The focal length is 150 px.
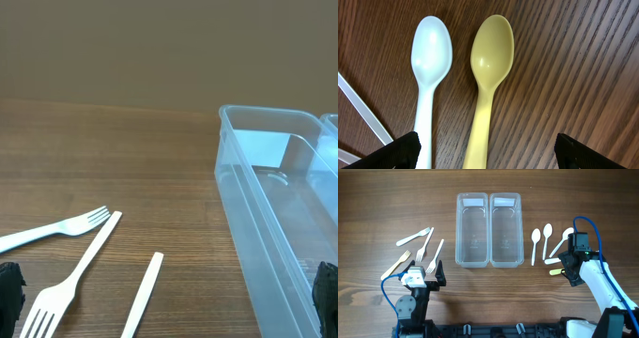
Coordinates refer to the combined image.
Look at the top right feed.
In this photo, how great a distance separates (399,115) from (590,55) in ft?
0.569

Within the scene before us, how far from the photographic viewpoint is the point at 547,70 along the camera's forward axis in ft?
0.415

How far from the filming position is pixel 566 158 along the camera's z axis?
8.2 centimetres

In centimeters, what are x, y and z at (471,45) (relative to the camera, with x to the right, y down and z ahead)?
(-1.3, -3.2, 12.7)

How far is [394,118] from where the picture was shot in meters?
0.140

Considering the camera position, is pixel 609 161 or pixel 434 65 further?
pixel 434 65

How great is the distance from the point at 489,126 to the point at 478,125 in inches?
0.61

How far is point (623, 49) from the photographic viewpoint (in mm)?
121

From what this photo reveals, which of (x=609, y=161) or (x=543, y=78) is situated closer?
(x=609, y=161)

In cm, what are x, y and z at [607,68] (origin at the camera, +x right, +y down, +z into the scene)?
(9.8, -1.3, 12.3)

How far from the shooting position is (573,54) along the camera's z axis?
0.123 m

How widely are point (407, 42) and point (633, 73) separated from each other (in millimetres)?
189

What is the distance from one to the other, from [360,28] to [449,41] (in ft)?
0.272

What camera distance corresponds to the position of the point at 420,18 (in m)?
0.127

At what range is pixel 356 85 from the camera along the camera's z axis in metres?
0.138

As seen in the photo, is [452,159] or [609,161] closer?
[609,161]

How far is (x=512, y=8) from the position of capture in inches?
4.79
